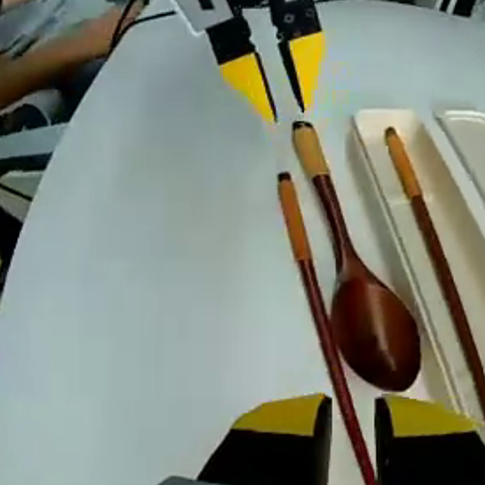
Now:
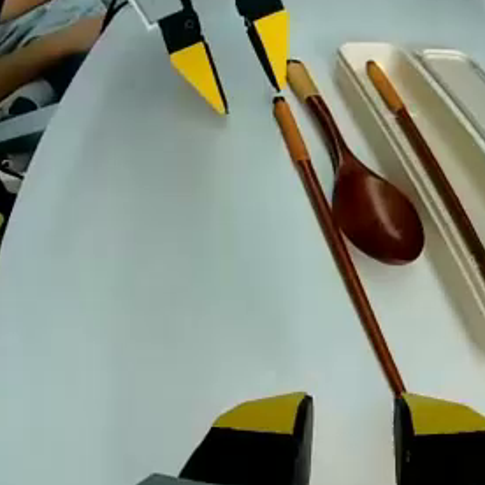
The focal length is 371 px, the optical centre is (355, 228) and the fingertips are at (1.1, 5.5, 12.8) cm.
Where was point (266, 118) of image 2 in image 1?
[271, 198]
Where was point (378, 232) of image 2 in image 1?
[374, 353]
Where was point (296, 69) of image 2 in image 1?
[307, 136]
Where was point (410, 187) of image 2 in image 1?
[410, 296]
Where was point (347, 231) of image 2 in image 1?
[342, 347]
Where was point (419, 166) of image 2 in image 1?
[426, 264]
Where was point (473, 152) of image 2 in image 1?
[482, 248]
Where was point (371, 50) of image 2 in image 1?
[390, 116]
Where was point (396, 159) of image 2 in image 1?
[398, 257]
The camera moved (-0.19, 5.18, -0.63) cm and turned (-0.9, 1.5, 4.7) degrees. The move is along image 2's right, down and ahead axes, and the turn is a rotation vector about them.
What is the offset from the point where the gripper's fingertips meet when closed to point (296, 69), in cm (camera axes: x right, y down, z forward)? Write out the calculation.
Match in image 1: (307, 136)
Lens distortion: too large to triangulate
Depth by eye ~ 24.6 cm
Right of the camera ~ -4.2 cm
Down from the camera ~ -11.4 cm
Offset = (right, down, depth) - fingertips = (-4.2, -11.4, 24.6) - (1.1, 5.5, 12.8) = (-5.3, -16.9, 11.8) cm
Between the fingers? no
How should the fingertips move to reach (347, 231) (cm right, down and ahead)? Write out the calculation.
Match in image 1: (342, 347)
Lens distortion: small
Corrected for the turn = (342, 347) rotated by (0.9, -1.5, -4.7) degrees = (342, 342)
Shift in y = 342 - 231 = 111 px
Pixels from centre = 342 - 228 = 114 px
Depth = (focal length * move down - pixels from centre * move ahead) / shift = (371 * 5.18 - 114 * (-0.63)) / 111 = (1921.78 - (-71.82)) / 111 = 1993.6 / 111 = 18.0 cm
Right of the camera = (x - centre x) * depth / focal length = (347 - 355) * 18.0 / 371 = -0.4 cm
Down from the camera = (y - centre y) * depth / focal length = (231 - 228) * 18.0 / 371 = 0.1 cm
Offset = (right, down, depth) - fingertips = (-0.4, 0.1, 18.0) - (1.1, 5.5, 12.8) = (-1.5, -5.4, 5.2) cm
Between the fingers? no
